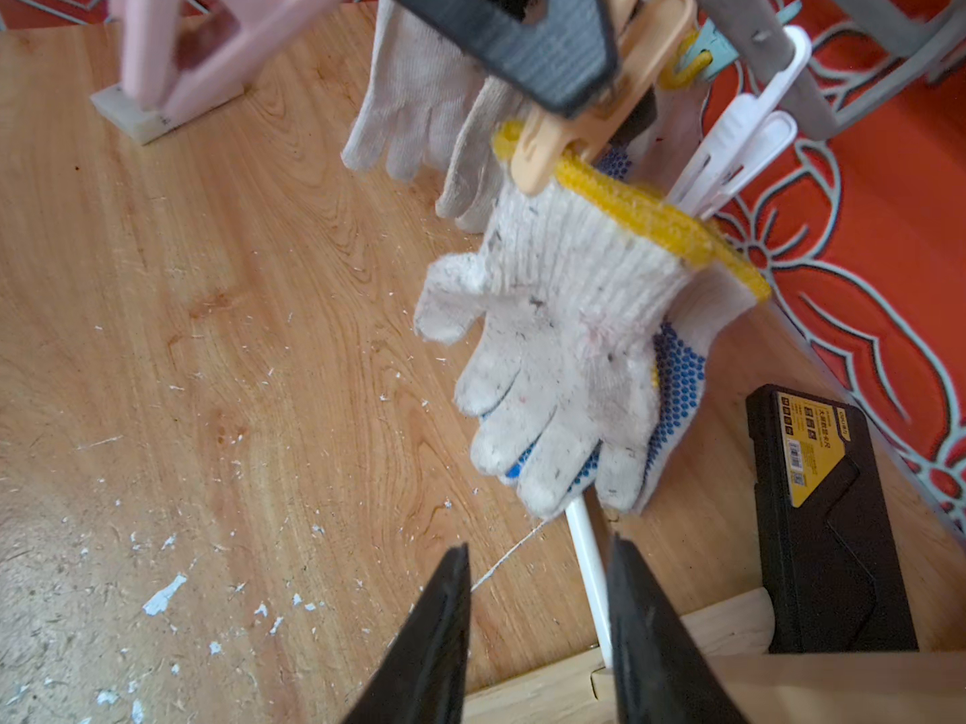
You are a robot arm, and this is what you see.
1. After a 180-degree roll of the camera about its lens axis, is the glove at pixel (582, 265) pictured to the right or left of the white clip?
A) right
B) left
A) right
2. Taking error as where the robot ended minus where it should be, in image x increasing rightward: if it should be at the glove but ended at the white clip, is the error negative or positive?
A) positive
B) negative
A) positive
3. If a gradient fades the image to black at its top edge, which of the white clip or the glove would be dimmed more?
A) the white clip
B) the glove
A) the white clip
